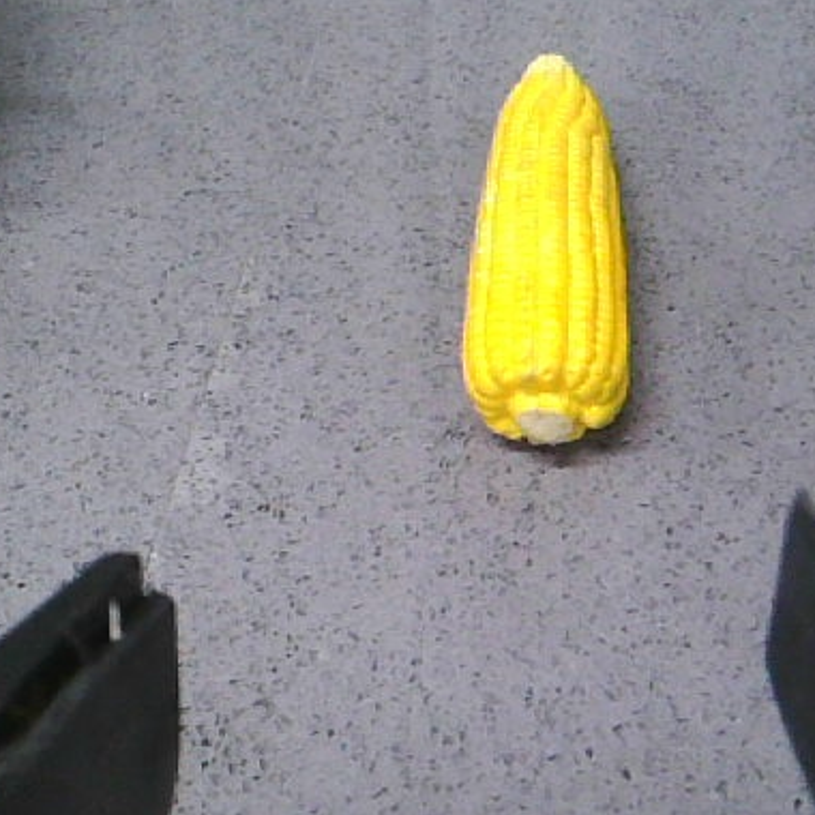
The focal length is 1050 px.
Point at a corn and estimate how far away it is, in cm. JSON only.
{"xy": [545, 333], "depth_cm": 30.7}
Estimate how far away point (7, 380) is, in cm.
35.3
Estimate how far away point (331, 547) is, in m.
0.311
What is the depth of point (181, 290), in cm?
38.1
